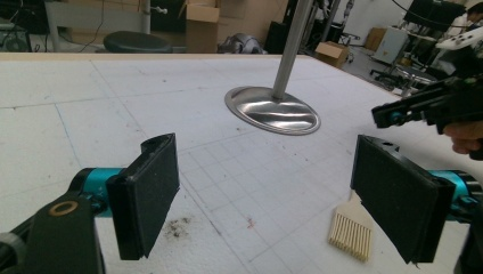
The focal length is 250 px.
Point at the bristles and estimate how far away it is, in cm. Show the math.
Pixel: (349, 234)
Opposite edges: (331, 227), (370, 247)
Apparent size = sqrt((370 - 331)^2 + (247 - 227)^2) = 44 px
True size: about 3.3 cm
Distance = focal length * true size / apparent size = 250 * 3.3 / 44 = 18.8 cm
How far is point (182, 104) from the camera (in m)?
0.332
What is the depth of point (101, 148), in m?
0.226
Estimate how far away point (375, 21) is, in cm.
420.8
